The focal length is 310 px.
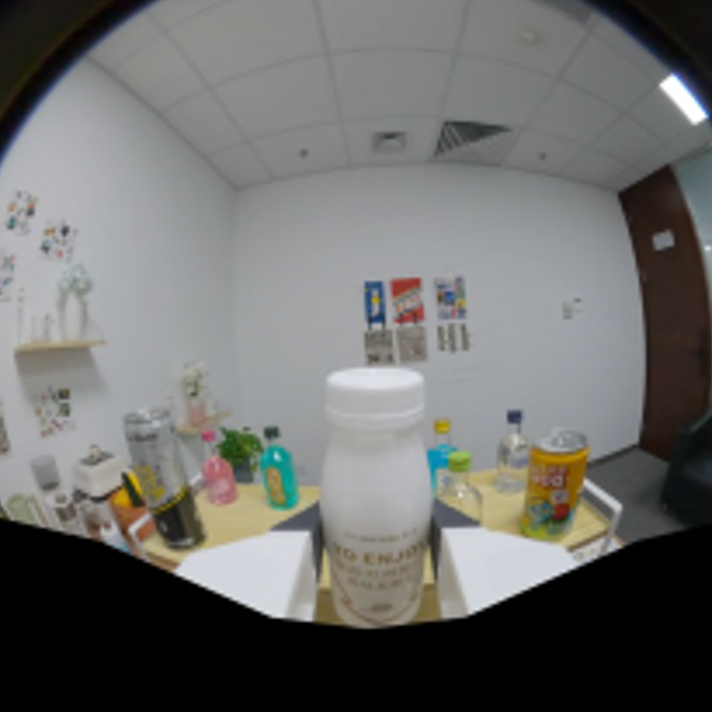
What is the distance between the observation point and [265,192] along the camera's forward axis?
2.05 m

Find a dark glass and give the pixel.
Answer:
(175, 515)

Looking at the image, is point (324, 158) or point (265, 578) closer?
point (265, 578)

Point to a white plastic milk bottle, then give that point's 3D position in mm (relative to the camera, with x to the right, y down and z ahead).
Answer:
(376, 487), at (6, 42, 90)

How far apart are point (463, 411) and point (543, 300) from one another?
102.6 cm

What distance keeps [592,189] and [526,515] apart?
3078 mm

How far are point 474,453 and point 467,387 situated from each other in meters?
0.50

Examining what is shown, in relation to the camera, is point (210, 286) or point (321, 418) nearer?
point (210, 286)

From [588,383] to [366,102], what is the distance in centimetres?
254.7

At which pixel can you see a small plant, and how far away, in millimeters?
(241, 446), 1385 millimeters

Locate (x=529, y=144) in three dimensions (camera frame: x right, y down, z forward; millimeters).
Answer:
(1214, -1520, 1472)

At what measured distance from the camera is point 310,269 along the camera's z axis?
2042 mm

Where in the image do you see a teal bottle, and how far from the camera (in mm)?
(279, 474), 321 mm

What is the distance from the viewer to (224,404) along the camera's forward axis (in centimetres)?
184.1

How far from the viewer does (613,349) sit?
186.8cm

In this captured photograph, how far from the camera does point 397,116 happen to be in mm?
1381

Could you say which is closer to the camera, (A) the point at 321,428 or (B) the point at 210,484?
(B) the point at 210,484

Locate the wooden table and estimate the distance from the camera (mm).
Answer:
(258, 526), 285 mm

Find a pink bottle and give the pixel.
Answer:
(213, 470)

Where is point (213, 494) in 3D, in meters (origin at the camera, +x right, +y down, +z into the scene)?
(-0.183, 0.177, 0.328)

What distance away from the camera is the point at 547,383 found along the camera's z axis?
1.94m

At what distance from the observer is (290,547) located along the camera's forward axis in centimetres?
8.2

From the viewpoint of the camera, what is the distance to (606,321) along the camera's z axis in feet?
6.11
